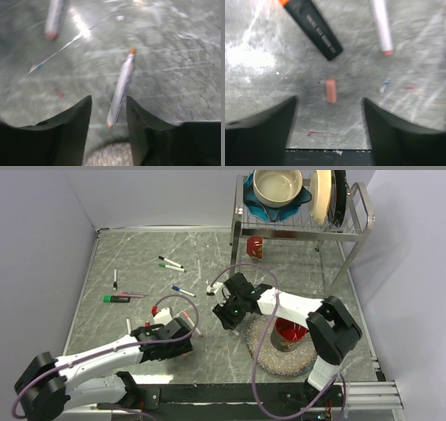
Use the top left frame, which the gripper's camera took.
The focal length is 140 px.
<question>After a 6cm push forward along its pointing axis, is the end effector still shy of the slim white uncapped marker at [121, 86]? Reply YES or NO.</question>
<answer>NO</answer>
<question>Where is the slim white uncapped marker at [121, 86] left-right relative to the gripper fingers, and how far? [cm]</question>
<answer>Just about 1.5cm to the right.</answer>
